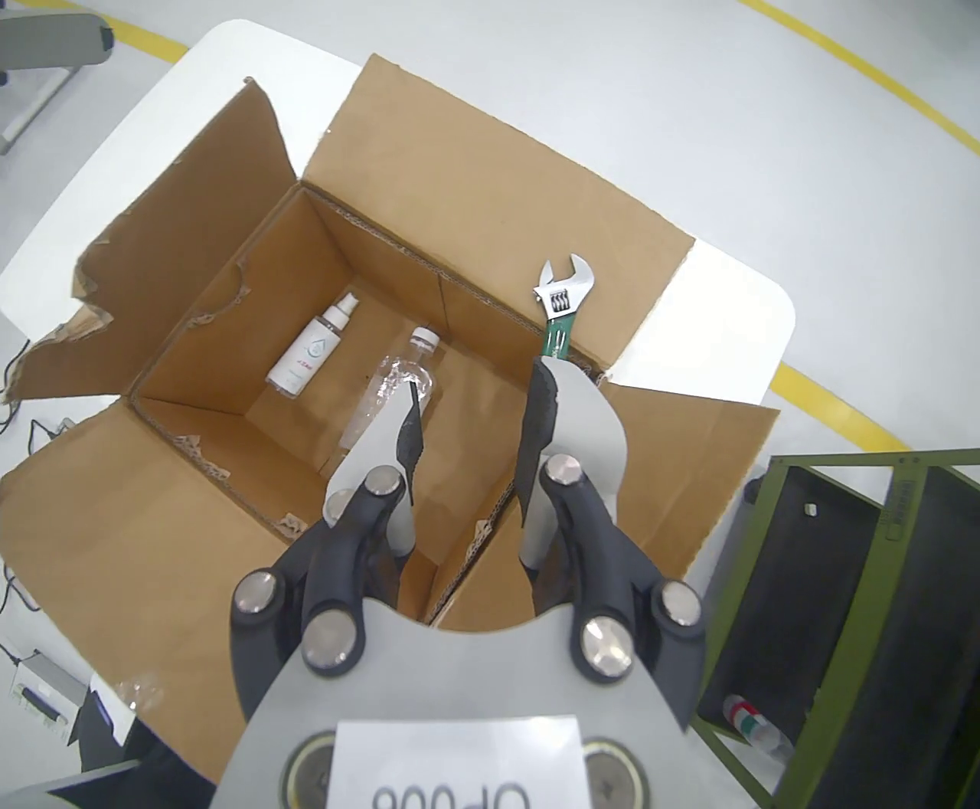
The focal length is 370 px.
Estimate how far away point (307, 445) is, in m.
0.425
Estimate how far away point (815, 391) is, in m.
1.047
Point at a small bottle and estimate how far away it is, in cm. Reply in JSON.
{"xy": [746, 718], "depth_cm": 73.2}
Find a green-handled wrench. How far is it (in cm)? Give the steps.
Position in the image: (564, 297)
Opposite edges: (535, 296), (576, 311)
Apparent span = √((576 - 535)² + (311 - 296)²) = 44 px
Actual span ≈ 3.2 cm
Depth = focal length · actual span / apparent span = 370 · 3.2 / 44 = 26.9 cm
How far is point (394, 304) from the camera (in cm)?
44.9
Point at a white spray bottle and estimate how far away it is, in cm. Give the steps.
Position in the image: (313, 349)
Opposite edges: (278, 390), (354, 295)
Apparent span = √((354 - 278)² + (390 - 295)²) = 122 px
Actual span ≈ 13.5 cm
Depth = focal length · actual span / apparent span = 370 · 13.5 / 122 = 40.9 cm
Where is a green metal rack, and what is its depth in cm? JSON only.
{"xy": [844, 584], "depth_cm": 83.8}
